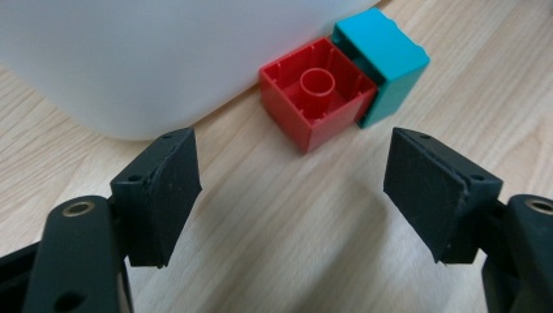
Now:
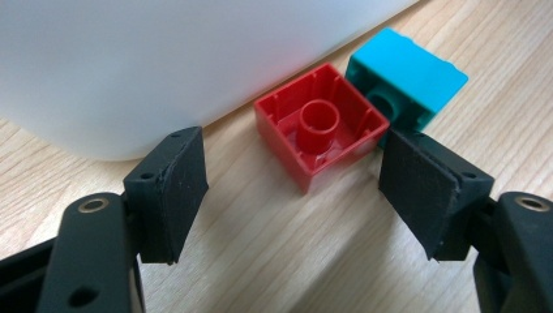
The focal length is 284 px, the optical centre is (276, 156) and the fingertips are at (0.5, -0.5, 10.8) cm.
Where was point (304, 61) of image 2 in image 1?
[305, 41]
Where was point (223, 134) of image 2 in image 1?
[231, 111]
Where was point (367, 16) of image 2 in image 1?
out of view
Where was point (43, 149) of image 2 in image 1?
[59, 125]
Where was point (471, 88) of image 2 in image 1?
[445, 60]
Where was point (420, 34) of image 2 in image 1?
[399, 15]
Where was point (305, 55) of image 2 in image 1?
[306, 35]
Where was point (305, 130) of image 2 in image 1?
[305, 92]
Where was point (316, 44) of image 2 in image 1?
[314, 23]
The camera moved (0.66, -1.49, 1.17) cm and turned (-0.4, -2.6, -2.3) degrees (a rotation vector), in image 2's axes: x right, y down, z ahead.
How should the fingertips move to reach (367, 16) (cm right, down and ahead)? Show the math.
Same point in image 1: out of view, so can't triangulate
Depth ≈ 12.1 cm
Right of the camera = (x - centre x) * depth / focal length = (367 - 276) * 12.1 / 284 = 3.9 cm
Down from the camera = (y - centre y) * depth / focal length = (16 - 156) * 12.1 / 284 = -6.0 cm
From the fingertips = (right, down, depth) - fingertips = (3.9, -6.0, 12.1) - (0.5, -0.5, 10.8) = (3.4, -5.5, 1.3) cm
Between the fingers? no
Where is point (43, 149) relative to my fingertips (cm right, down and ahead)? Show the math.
Same point in image 1: (59, 125)
Lens distortion: small
With the camera's turn undone = (59, 125) rotated by (0.4, 2.6, 2.3) degrees = (80, 116)
Parallax in x = 80 - 43 = 37 px
Pixels from centre = 80 - 276 = -196 px
Depth = (focal length * move right - pixels from centre * move ahead) / parallax = (284 * 0.66 - (-196) * 1.17) / 37 = (187.44 - (-229.32)) / 37 = 416.76 / 37 = 11.3 cm
Right of the camera = (x - centre x) * depth / focal length = (43 - 276) * 11.3 / 284 = -9.3 cm
Down from the camera = (y - centre y) * depth / focal length = (149 - 156) * 11.3 / 284 = -0.3 cm
From the fingertips = (right, down, depth) - fingertips = (-9.3, -0.3, 11.3) - (0.5, -0.5, 10.8) = (-9.8, 0.2, 0.5) cm
Between the fingers? no
